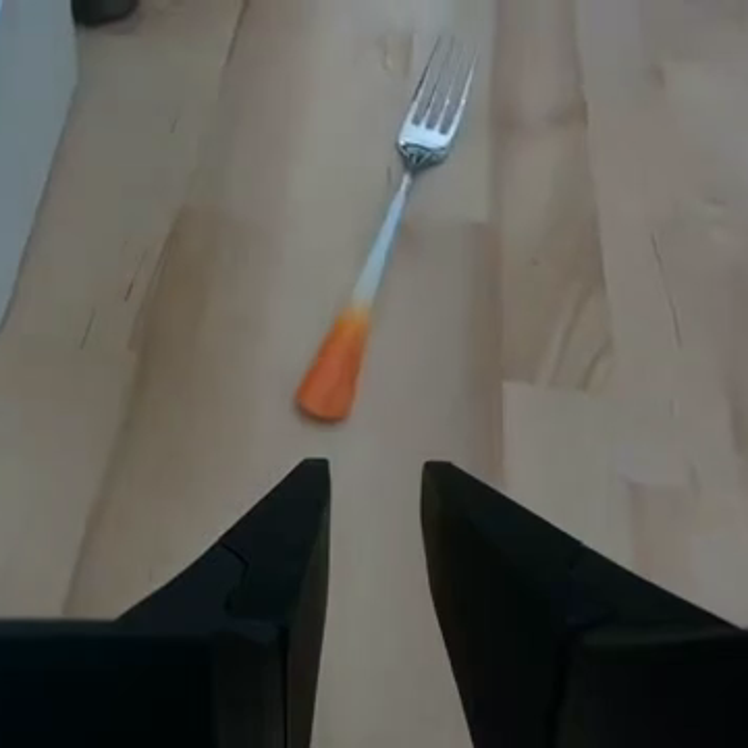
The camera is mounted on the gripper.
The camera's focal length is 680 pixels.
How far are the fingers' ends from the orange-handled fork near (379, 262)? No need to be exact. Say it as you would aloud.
seven inches
